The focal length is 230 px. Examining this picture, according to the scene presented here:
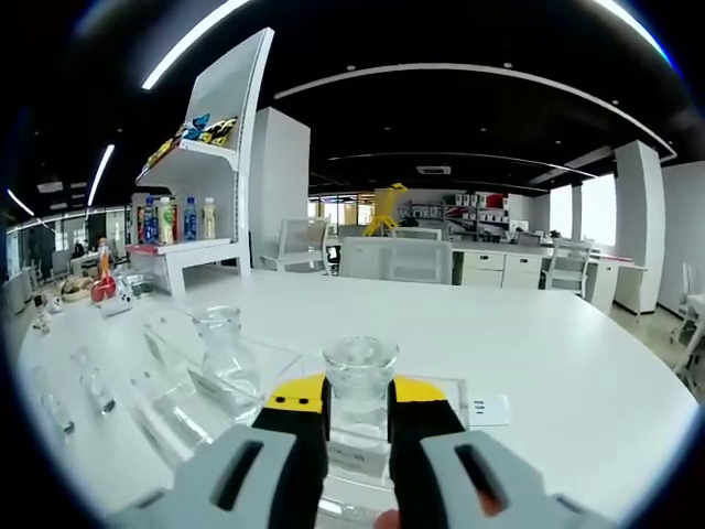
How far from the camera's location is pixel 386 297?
2.260 feet

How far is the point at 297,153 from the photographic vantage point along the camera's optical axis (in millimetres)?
3089

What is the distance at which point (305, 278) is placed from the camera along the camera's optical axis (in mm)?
913

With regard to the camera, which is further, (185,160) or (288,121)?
(288,121)

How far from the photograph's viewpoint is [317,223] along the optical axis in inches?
75.44

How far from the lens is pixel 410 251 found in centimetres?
92.3

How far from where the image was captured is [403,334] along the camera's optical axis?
44.6 centimetres

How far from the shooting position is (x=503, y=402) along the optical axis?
0.223 m

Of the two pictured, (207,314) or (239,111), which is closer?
(207,314)

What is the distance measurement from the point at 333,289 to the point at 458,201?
5489 millimetres

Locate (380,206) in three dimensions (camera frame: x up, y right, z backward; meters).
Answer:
(0.607, 0.186, -2.341)

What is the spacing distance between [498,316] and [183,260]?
0.974m

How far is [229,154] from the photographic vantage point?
756 mm

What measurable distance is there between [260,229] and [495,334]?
2721 millimetres

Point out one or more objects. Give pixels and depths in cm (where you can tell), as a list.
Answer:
- clear glass reagent bottle (361, 380)
- transparent reagent rack (164, 368)
- small white slot tag (485, 411): 21.5 cm

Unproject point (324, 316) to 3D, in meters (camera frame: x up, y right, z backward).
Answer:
(-0.121, -0.090, -0.535)

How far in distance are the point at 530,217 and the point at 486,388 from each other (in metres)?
6.496
